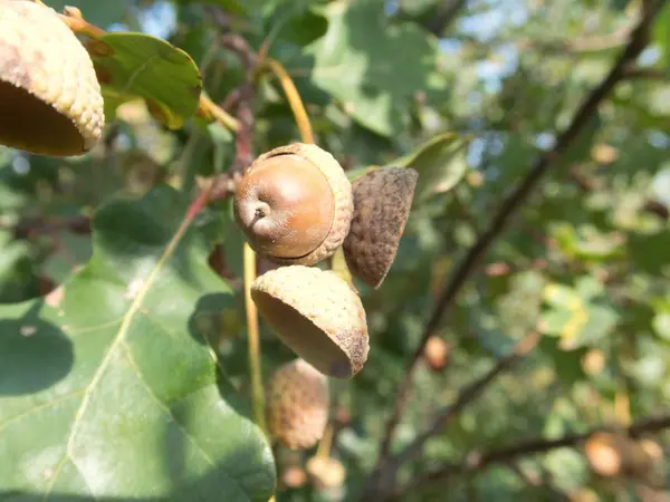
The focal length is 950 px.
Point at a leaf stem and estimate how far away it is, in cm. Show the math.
Location: (255, 340)
Edges: (246, 242), (264, 432)
Apparent size = sqrt((264 - 246)^2 + (432 - 242)^2) = 191 px
True size ≈ 3.0 cm
Depth = focal length * true size / apparent size = 950 * 3.0 / 191 = 14.9 cm
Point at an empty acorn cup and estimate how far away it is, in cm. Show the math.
Location: (379, 221)
Edges: (363, 281), (393, 167)
Apparent size = sqrt((393 - 363)^2 + (281 - 167)^2) = 118 px
True size ≈ 1.7 cm
Depth = focal length * true size / apparent size = 950 * 1.7 / 118 = 13.7 cm
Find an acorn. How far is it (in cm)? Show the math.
Location: (294, 204)
Edges: (290, 263), (298, 143)
Apparent size = sqrt((298 - 290)^2 + (263 - 143)^2) = 120 px
True size ≈ 1.7 cm
Depth = focal length * true size / apparent size = 950 * 1.7 / 120 = 13.5 cm
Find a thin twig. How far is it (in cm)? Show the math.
Location: (468, 397)
Edges: (393, 463), (537, 332)
Apparent size = sqrt((537 - 393)^2 + (463 - 332)^2) = 195 px
True size ≈ 5.6 cm
Depth = focal length * true size / apparent size = 950 * 5.6 / 195 = 27.3 cm
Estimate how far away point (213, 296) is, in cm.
16.0
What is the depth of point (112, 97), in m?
0.151
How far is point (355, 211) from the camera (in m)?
0.137
